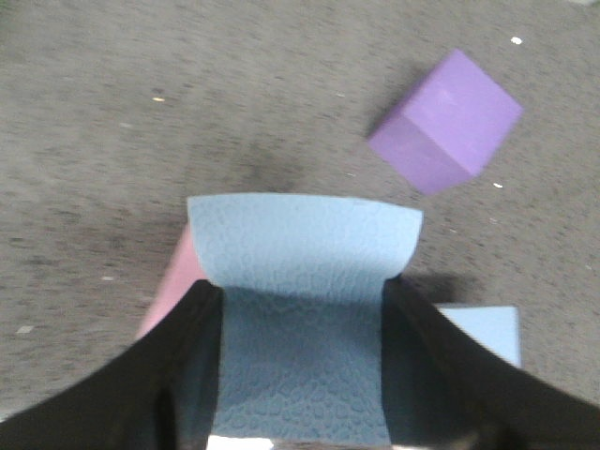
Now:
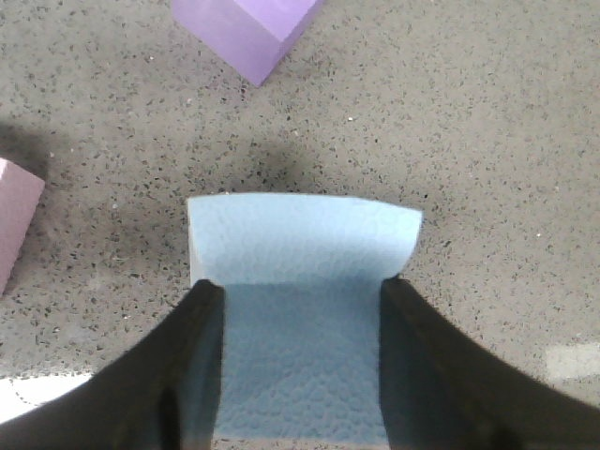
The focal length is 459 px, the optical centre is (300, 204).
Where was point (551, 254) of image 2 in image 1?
out of view
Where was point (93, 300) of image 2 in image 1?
hidden
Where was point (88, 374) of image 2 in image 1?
hidden
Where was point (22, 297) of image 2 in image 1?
hidden
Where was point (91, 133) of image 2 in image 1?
hidden
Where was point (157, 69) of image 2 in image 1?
[354, 183]
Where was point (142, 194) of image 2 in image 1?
hidden
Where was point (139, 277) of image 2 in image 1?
hidden
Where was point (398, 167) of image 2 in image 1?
[532, 259]
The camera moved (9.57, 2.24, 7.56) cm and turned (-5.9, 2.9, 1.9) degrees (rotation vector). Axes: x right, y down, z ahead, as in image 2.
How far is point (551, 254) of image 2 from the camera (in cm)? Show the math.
Match in image 1: out of view, so can't triangulate
Depth ~ 30.4 cm
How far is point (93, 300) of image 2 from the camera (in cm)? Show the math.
Match in image 1: hidden, so can't triangulate
Depth ~ 22.4 cm
